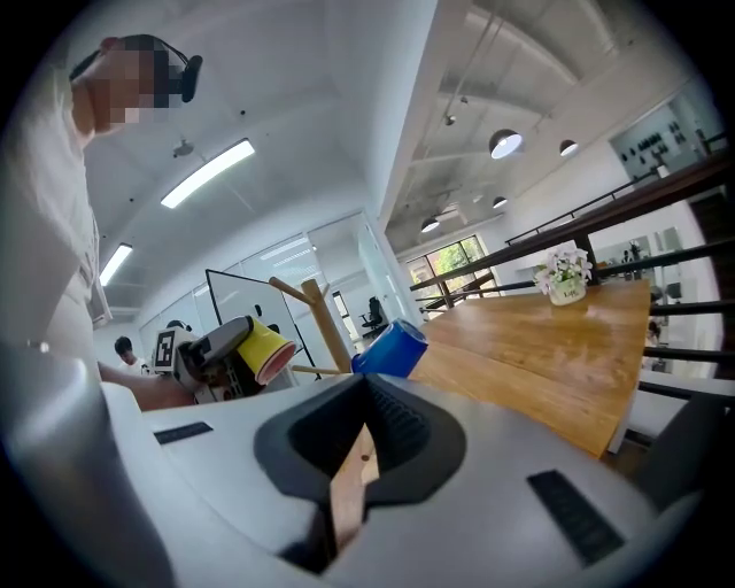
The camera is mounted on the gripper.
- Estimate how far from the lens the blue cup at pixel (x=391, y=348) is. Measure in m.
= 0.18
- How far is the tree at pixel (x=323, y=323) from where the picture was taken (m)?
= 0.20
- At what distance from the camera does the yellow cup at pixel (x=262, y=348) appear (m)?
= 0.18
